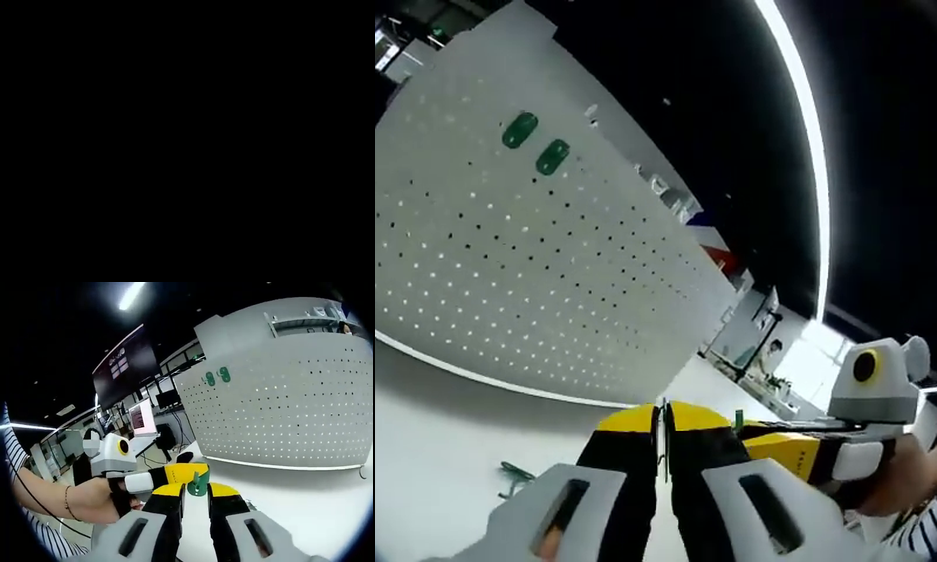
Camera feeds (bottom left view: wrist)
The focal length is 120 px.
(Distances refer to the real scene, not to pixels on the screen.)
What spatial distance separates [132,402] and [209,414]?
4.942m

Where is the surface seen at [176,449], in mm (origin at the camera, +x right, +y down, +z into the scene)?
(-336, 495, 2444)

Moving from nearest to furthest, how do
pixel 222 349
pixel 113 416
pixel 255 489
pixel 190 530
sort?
pixel 190 530 < pixel 255 489 < pixel 222 349 < pixel 113 416

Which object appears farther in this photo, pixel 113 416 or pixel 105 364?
pixel 113 416

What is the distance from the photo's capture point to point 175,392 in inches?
122.23

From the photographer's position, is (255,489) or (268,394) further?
(255,489)

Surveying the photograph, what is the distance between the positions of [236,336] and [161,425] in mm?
2606

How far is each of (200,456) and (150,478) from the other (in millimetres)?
467

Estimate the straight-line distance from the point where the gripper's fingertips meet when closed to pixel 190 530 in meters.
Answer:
0.242

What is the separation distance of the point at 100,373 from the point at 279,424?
3.468 ft

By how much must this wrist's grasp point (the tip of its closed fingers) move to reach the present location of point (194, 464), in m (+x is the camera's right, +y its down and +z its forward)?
(-0.010, -0.012, 0.002)

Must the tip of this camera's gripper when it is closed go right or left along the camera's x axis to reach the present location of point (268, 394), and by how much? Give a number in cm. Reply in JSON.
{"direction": "right", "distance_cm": 17.3}

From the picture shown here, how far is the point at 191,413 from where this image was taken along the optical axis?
478mm

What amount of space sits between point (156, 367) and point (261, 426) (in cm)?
52.7

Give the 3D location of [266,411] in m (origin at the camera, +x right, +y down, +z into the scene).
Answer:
(0.190, -0.037, 0.282)

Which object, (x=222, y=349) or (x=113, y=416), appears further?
(x=113, y=416)

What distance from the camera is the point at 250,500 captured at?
256 millimetres

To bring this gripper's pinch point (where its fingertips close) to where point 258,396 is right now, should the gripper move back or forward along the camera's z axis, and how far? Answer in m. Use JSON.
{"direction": "forward", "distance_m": 0.153}

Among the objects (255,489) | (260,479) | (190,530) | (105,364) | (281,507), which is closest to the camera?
(281,507)

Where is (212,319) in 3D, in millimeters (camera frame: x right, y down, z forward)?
(457, -2546, 2155)

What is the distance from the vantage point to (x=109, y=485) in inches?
4.70

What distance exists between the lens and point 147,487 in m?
0.113

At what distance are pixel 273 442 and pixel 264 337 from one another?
2.651 meters

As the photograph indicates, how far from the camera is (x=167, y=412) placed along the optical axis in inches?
104.26

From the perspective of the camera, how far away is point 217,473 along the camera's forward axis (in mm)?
422

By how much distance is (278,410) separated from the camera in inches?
10.11

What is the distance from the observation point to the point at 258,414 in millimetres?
301
